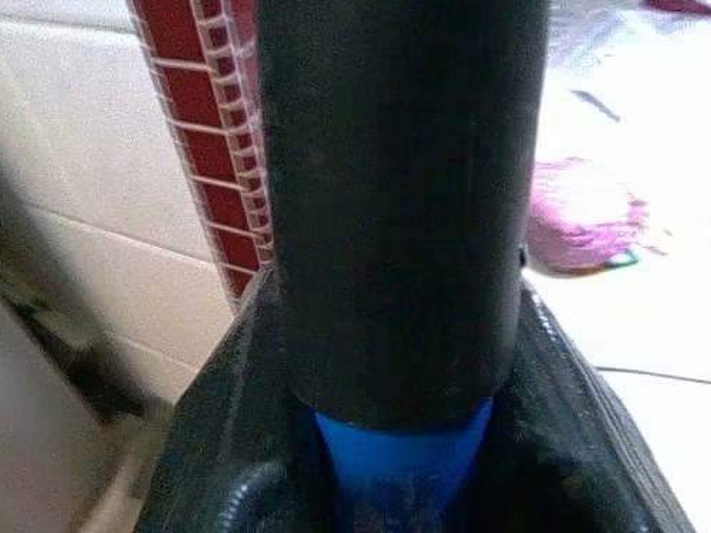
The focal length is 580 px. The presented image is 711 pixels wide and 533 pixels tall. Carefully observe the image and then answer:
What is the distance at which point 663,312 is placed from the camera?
1039 mm

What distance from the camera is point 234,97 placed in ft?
1.173

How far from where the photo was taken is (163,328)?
741 mm

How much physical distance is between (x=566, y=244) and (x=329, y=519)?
1.069 meters

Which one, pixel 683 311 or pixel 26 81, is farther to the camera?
pixel 683 311

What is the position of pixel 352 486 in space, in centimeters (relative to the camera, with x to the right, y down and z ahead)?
(0.0, 2.3, 6.3)

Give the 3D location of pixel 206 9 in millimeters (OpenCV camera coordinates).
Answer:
(-86, -149, 320)

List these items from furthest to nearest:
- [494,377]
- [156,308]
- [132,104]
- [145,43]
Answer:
[156,308]
[132,104]
[145,43]
[494,377]

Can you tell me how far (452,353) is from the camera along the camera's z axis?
57 mm

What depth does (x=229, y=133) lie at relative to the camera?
38.5 cm

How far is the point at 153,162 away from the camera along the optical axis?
46.9 cm

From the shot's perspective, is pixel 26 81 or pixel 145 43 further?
pixel 26 81

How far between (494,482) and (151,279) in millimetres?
634

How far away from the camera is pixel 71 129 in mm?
503

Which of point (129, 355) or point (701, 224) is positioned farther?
point (701, 224)

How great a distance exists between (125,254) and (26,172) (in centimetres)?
14.2

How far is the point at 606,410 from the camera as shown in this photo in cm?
6.2

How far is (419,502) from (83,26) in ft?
1.434

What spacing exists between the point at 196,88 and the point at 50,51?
0.535 feet

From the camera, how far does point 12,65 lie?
1.579ft

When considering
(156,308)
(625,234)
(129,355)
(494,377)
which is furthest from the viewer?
(625,234)

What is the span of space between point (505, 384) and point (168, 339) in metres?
0.752

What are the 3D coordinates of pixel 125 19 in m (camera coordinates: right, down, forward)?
(-0.154, -0.166, 0.369)
